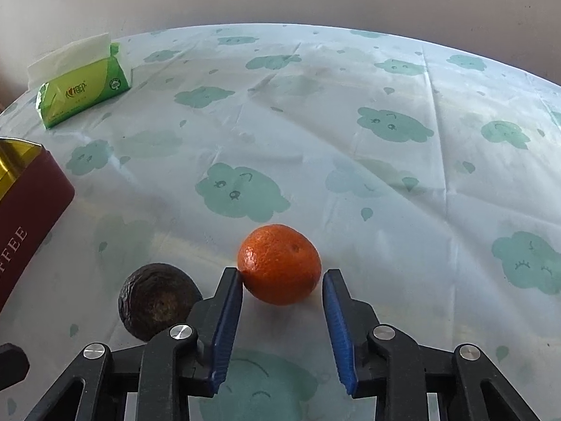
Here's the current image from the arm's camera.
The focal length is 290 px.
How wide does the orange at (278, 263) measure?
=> 3.8 centimeters
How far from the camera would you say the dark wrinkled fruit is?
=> 11.9 centimeters
